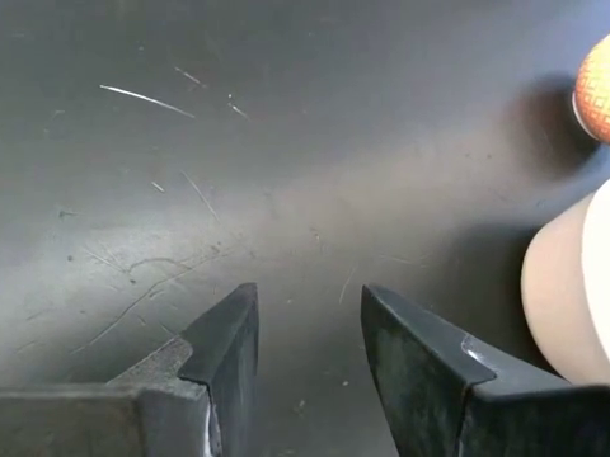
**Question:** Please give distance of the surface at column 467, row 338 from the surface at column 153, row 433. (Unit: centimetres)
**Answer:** 5.8 cm

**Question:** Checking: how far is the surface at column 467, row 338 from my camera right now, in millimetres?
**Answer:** 76 mm

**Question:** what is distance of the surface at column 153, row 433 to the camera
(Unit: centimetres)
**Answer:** 3.8 cm

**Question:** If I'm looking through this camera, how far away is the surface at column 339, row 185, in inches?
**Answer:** 10.8 in

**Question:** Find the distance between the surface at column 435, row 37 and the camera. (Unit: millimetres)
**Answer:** 355 mm

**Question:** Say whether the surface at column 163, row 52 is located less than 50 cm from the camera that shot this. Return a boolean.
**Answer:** True

